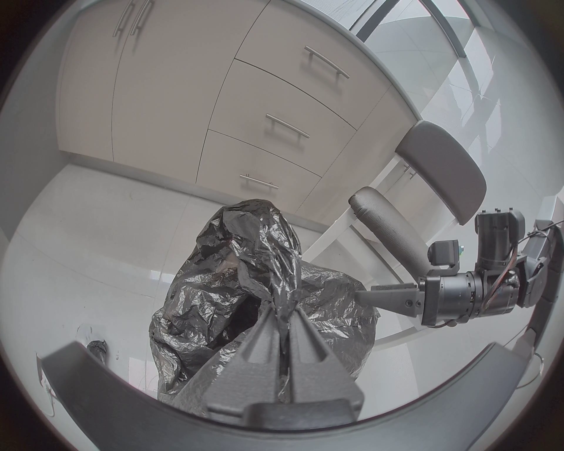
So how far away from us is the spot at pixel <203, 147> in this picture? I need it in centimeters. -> Looks like 43.6 centimeters.
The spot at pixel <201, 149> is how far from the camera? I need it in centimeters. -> Roughly 43.8 centimeters.
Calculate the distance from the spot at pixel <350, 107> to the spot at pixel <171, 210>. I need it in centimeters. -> My estimate is 74.7 centimeters.
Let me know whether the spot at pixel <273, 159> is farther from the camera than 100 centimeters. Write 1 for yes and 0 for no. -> 0
